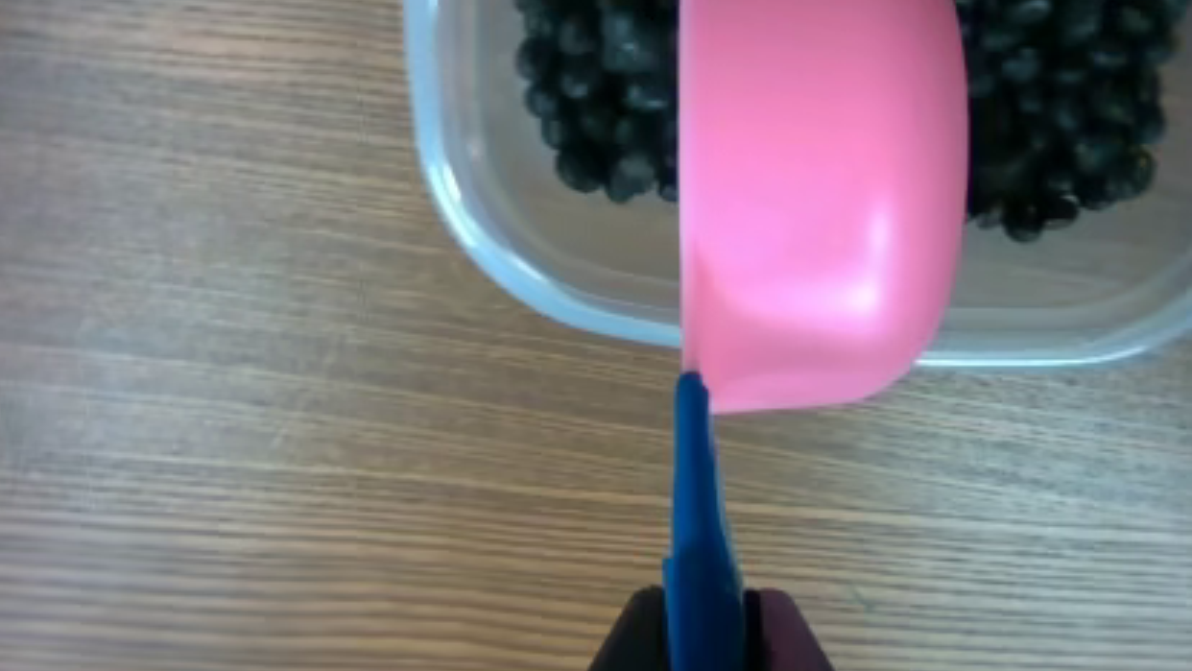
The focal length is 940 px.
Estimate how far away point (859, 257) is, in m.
0.120
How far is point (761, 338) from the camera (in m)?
0.122
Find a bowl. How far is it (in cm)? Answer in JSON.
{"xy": [1081, 298], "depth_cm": 19.2}
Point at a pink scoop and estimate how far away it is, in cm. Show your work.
Pixel: (824, 79)
Edge pixels: (680, 145), (965, 145)
Size in the image = 965 − 680 = 285 px
Physical size ≈ 3.8 cm
Depth = focal length × physical size / size in the image = 940 × 3.8 / 285 = 12.5 cm
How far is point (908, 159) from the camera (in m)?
0.119
